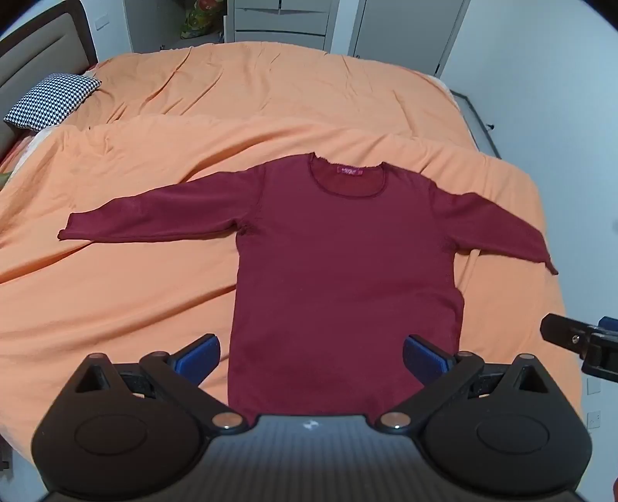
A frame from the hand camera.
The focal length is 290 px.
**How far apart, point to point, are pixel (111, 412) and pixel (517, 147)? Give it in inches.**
91.8 inches

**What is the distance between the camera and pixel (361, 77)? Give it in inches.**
41.5 inches

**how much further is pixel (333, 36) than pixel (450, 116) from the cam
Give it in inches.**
35.8 inches

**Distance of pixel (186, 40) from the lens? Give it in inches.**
83.4 inches

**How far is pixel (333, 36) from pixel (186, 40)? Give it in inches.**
63.8 inches

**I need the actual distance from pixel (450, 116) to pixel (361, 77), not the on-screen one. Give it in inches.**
16.6 inches

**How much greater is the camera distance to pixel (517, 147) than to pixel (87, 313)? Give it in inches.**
47.5 inches

